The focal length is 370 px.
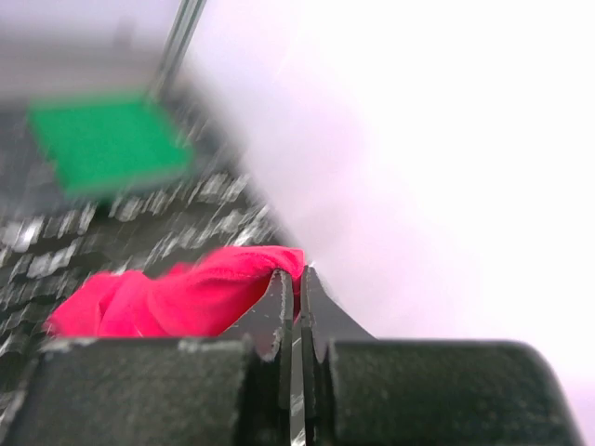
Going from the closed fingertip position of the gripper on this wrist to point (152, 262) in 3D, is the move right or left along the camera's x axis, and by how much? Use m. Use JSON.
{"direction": "left", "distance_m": 0.241}

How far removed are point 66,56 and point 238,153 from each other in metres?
0.344

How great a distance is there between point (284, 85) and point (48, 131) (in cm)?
39.8

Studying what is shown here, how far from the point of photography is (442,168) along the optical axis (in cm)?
52.6

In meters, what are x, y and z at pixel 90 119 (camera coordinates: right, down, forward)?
(-0.373, -0.191, 0.639)

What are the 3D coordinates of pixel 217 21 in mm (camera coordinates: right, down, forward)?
(-161, -394, 692)

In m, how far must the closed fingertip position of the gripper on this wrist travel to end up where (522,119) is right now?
0.435

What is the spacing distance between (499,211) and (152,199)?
56.4 cm

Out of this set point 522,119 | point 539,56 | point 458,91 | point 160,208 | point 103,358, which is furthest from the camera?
point 160,208

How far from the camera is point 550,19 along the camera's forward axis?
403 millimetres

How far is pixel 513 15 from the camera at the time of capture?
42.1 centimetres

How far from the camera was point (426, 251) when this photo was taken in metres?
0.585

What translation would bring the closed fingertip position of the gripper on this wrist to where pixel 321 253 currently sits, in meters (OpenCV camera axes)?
(0.042, 0.033, 0.578)

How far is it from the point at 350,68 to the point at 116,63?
465 millimetres

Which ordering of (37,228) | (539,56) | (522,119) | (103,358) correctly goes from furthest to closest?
(37,228)
(522,119)
(539,56)
(103,358)

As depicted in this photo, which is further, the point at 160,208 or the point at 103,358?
the point at 160,208

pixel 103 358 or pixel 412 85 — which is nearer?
pixel 103 358

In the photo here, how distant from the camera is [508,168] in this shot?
475mm

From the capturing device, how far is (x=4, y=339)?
0.439m

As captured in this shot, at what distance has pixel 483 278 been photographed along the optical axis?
541mm

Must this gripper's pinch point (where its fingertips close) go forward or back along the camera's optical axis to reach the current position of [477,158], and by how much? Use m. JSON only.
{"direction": "forward", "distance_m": 0.344}

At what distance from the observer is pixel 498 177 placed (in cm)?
48.4

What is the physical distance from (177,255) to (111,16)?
1.440 ft

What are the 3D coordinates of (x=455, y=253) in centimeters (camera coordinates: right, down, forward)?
(23.6, 4.0, 55.6)

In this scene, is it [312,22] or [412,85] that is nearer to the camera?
[412,85]

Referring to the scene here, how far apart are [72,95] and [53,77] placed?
3.9 centimetres

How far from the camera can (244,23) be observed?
65.3 centimetres
